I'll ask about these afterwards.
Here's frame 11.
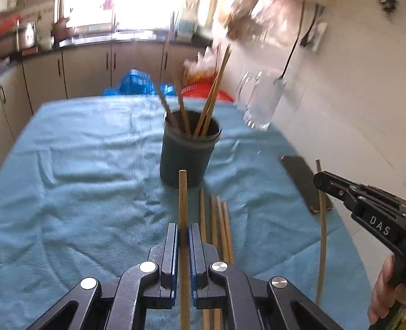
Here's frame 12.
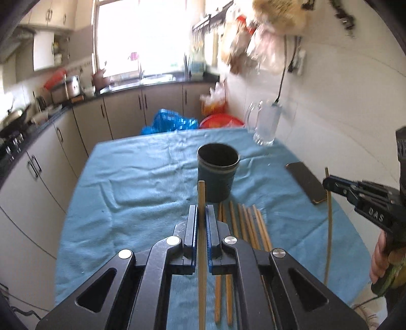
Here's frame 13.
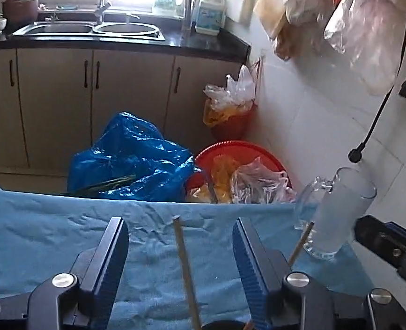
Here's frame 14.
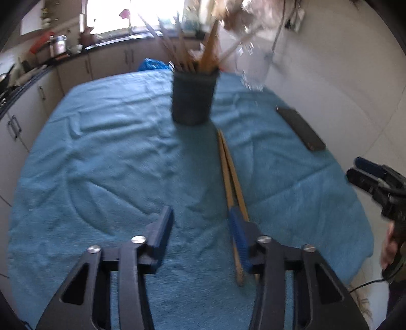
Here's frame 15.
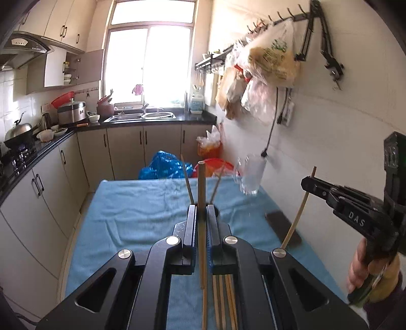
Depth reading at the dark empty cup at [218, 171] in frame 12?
27 cm.
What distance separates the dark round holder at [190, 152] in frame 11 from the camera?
25 cm.
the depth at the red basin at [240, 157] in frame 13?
94 cm.
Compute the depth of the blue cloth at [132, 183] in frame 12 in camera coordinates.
36 cm.
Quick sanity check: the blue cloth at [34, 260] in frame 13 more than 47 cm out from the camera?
No.
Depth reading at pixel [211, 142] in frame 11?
26 cm.
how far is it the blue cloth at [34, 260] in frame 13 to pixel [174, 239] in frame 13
22 cm.
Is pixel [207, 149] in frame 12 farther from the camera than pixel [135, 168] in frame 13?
No.
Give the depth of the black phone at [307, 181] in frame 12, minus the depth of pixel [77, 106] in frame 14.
10 cm.
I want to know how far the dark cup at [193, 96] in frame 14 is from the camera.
22 cm.
